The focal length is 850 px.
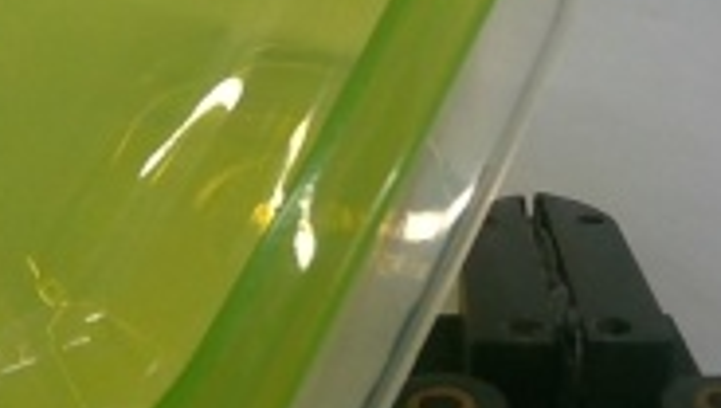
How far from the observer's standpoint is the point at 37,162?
155 millimetres

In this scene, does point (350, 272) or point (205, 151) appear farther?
point (205, 151)

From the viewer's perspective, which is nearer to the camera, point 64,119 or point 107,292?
point 107,292

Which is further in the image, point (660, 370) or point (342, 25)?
point (342, 25)

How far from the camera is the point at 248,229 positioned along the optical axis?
129 millimetres

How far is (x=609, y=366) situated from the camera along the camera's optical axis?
0.073 meters

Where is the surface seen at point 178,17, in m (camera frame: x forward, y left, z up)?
(0.160, 0.032, 0.034)

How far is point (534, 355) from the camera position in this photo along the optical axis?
7.5 centimetres

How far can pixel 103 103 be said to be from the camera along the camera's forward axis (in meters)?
0.156

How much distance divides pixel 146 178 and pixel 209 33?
30 mm

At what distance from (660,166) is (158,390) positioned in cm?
7.8

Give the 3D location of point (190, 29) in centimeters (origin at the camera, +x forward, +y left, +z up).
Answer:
(15.7, 3.0, 3.1)

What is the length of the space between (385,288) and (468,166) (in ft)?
0.067

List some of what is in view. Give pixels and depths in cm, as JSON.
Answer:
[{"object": "container", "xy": [21, 178], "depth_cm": 15.5}]

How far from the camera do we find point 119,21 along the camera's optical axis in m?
0.166

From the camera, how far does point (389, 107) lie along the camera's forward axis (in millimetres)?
127

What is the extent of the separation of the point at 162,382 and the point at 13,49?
85mm

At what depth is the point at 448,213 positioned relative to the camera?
116mm
